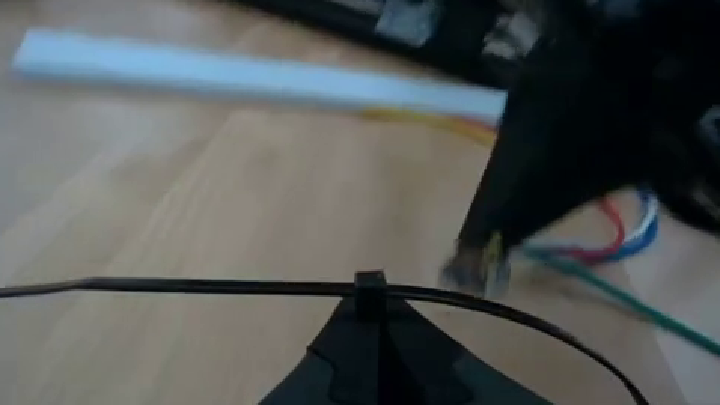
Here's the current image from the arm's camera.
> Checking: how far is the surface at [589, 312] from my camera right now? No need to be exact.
About 26cm.
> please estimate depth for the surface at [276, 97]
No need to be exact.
34cm or so.
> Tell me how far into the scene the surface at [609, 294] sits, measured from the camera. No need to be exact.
It's roughly 27cm from the lens.
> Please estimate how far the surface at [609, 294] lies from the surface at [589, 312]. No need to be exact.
I'd say 3cm.
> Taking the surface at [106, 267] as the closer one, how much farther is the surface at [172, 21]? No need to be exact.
Looks like 21cm.
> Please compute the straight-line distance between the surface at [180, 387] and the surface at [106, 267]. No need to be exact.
Roughly 6cm.
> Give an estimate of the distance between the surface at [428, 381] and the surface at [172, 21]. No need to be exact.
About 41cm, straight-line.
